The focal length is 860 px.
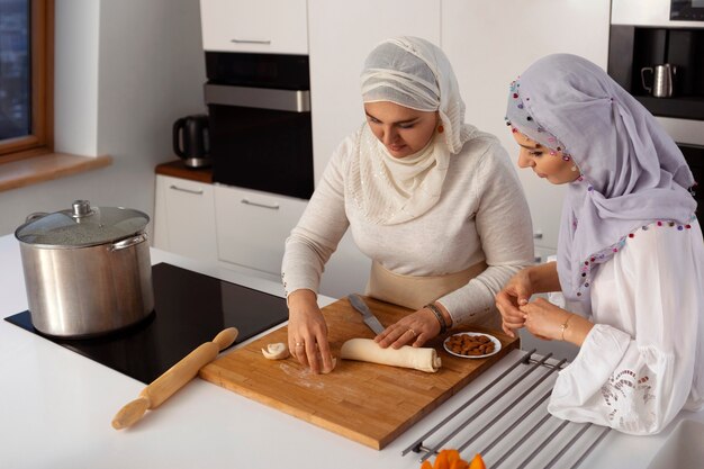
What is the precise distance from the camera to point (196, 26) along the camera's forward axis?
12.1 feet

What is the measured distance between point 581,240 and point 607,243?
50mm

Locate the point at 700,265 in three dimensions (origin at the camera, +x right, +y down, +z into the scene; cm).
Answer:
(50, 4, 122)

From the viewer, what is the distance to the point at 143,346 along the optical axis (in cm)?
162

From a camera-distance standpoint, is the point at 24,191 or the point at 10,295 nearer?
the point at 10,295

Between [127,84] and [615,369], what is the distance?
2702 mm

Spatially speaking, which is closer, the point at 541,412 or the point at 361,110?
the point at 541,412

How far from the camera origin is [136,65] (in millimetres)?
3473

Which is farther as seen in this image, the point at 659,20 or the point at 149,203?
the point at 149,203

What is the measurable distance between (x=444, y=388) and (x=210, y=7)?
91.9 inches

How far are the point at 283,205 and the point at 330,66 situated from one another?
1.88 ft

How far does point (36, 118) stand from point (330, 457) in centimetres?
275

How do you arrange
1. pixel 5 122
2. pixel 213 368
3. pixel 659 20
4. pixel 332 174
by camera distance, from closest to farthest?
pixel 213 368
pixel 332 174
pixel 659 20
pixel 5 122

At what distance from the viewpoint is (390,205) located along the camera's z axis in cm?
175

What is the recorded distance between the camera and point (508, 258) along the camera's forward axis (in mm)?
1700

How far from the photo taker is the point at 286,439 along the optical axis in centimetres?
126

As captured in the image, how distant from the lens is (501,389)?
1384 mm

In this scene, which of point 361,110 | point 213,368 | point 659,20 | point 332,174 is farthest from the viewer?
point 361,110

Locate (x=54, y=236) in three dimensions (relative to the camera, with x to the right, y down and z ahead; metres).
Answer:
(-0.55, 0.00, 1.58)

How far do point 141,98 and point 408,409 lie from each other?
8.43 feet

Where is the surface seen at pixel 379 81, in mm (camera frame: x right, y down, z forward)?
(51, -284, 1588)

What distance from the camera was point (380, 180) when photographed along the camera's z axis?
1.75 meters

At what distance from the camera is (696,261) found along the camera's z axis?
121 cm
